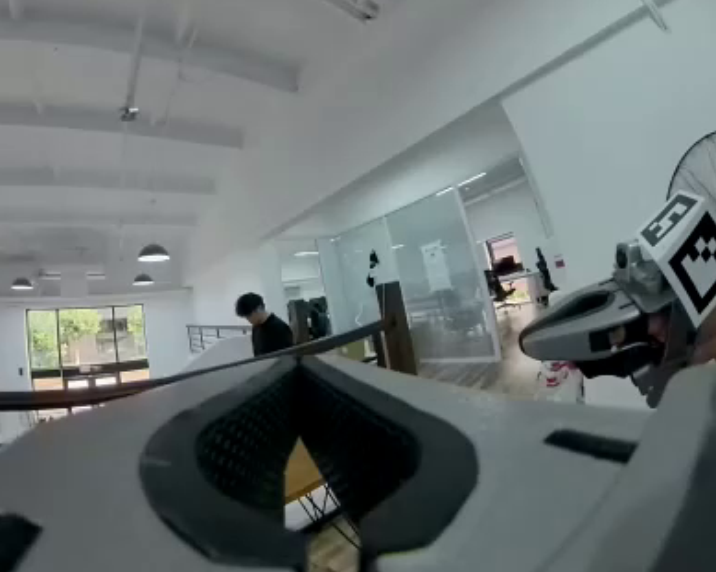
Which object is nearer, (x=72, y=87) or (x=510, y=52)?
(x=510, y=52)

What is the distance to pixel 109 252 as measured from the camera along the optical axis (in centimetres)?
493.3

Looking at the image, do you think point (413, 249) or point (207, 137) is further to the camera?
point (413, 249)

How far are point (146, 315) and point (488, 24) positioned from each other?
7719 mm

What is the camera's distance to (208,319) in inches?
232.34

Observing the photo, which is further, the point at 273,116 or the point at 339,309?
the point at 339,309

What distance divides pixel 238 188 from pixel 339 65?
2543 mm

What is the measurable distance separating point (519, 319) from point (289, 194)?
17.548 ft

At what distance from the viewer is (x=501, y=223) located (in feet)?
23.017

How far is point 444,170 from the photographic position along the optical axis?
3.205 meters

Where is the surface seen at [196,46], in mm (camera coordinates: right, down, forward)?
(-1452, -2236, 1693)

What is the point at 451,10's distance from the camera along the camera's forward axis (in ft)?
4.614

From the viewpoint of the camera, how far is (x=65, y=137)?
2041 millimetres

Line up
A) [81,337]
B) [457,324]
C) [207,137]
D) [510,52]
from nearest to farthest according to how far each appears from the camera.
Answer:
[510,52], [207,137], [457,324], [81,337]

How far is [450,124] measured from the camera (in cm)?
171.1

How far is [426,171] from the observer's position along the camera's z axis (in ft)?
10.320

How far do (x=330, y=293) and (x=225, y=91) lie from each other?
3856mm

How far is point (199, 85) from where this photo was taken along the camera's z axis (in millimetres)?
2270

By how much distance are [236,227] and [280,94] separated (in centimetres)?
216.1

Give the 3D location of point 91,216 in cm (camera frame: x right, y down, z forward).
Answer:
(-534.7, -116.7, 389.0)

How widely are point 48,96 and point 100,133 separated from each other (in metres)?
0.896

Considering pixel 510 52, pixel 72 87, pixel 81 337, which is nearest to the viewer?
pixel 510 52

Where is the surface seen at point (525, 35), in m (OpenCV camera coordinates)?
(1.131, -1.409, 1.205)
